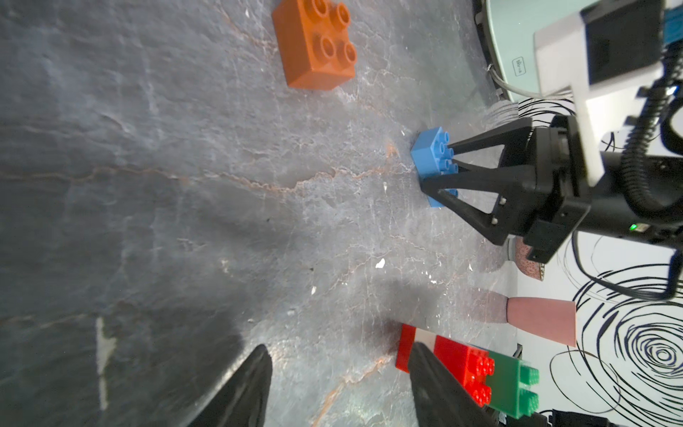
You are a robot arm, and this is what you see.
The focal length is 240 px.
fingertip-nearest of the orange brick at column 318, row 55, the blue brick at column 432, row 156:
orange brick
